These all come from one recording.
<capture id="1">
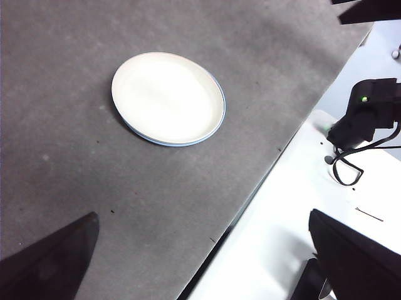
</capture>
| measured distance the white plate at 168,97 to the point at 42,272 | 47.4 centimeters. |
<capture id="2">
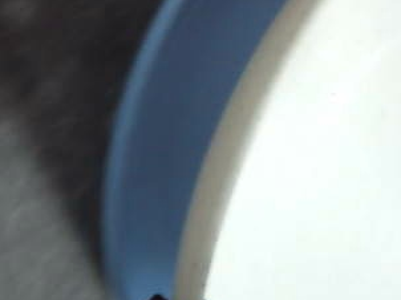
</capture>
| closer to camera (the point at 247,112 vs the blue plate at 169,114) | The point at 247,112. |
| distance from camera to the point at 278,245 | 13.7 centimeters. |
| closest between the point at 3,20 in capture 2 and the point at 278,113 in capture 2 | The point at 278,113 in capture 2. |
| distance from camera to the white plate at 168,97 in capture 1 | 54.0 centimeters. |
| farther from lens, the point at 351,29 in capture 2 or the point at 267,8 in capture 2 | The point at 267,8 in capture 2. |
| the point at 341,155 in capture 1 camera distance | 56.1 centimeters. |
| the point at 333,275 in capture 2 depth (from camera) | 15.2 centimeters. |
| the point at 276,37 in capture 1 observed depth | 70.2 centimeters. |
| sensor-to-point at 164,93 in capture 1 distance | 54.3 centimeters. |
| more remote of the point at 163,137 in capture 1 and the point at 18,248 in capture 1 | The point at 163,137 in capture 1. |
